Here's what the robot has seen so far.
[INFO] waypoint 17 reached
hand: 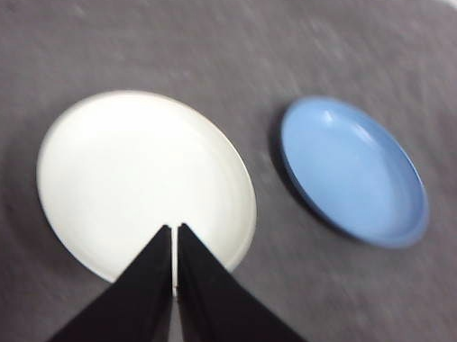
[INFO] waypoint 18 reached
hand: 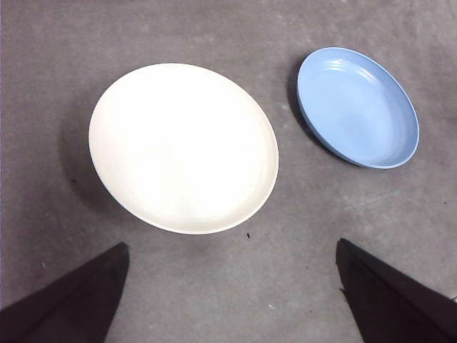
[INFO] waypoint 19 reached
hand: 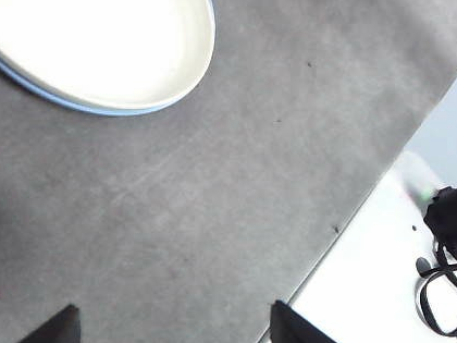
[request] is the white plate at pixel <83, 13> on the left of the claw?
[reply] yes
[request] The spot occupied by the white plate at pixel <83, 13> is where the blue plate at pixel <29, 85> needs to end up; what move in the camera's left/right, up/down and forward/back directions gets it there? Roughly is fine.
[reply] right: 3 cm; up: 6 cm; forward: 5 cm
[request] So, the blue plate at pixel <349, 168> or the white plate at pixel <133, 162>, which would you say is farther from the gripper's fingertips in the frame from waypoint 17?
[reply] the blue plate
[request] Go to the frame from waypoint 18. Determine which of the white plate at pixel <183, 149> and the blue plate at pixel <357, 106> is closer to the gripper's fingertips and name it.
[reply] the white plate
